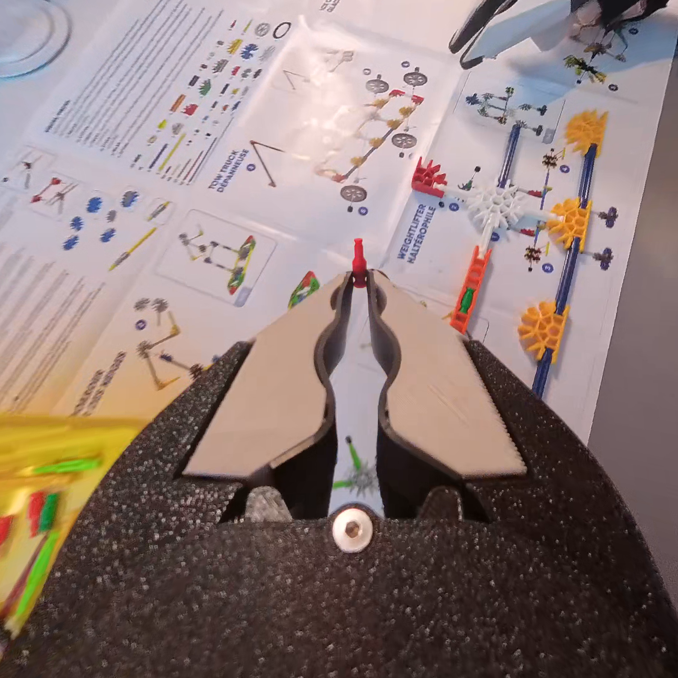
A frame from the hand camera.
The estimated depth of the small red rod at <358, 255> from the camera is one hundred forty-two millimetres.
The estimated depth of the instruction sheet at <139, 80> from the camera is two hundred seventy millimetres.
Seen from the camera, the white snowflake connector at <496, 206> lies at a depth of two hundred thirteen millimetres.
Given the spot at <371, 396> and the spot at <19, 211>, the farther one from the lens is the spot at <19, 211>.
